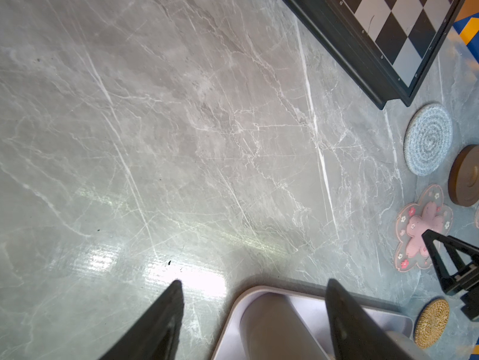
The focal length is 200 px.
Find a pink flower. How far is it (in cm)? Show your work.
Pixel: (430, 221)
Endpoints: (408, 257), (436, 205)
Size in pixels = sqrt((436 - 408)^2 + (257 - 205)^2) = 59 px
Real size ≈ 10.0 cm
Distance from the camera = focal length * real size / size in pixels = 200 * 10.0 / 59 = 33.9 cm
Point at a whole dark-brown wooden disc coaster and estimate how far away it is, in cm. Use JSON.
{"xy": [470, 170], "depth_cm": 37.3}
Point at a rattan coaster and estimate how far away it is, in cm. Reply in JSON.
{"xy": [433, 320], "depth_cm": 42.2}
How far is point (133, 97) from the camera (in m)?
0.180
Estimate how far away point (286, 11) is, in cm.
21.3
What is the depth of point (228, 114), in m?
0.210
